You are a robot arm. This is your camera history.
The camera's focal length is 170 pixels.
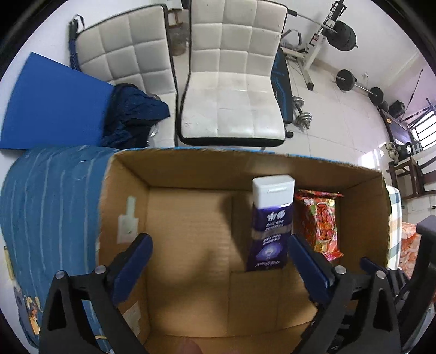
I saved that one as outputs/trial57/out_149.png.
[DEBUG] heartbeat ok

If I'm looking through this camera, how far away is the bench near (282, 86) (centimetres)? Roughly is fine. Close to 105 centimeters.
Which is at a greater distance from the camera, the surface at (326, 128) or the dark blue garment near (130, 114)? The surface at (326, 128), it's more distant.
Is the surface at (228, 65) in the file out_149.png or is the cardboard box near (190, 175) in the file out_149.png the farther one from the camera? My answer is the surface at (228, 65) in the file out_149.png.
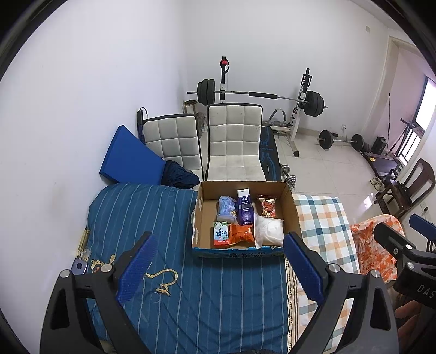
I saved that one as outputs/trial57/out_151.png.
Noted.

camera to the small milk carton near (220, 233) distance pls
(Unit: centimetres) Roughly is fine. The small milk carton near (220, 233) sits about 56 centimeters away.
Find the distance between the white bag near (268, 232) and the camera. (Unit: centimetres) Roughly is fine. Maybe 52 centimeters.
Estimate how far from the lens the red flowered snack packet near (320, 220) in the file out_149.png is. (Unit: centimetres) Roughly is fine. It's about 20 centimeters away.
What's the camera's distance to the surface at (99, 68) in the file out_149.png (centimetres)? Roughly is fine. About 42 centimeters from the camera.
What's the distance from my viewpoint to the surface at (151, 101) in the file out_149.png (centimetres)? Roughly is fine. It's 57 centimeters away.
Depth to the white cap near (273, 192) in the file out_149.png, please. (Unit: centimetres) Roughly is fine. Estimated at 16 centimeters.
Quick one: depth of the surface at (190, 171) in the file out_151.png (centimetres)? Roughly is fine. Its depth is about 121 centimeters.
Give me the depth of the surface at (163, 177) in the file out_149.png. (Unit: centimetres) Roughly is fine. I'd estimate 19 centimeters.
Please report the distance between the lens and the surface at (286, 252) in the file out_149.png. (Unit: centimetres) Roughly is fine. Estimated at 21 centimeters.
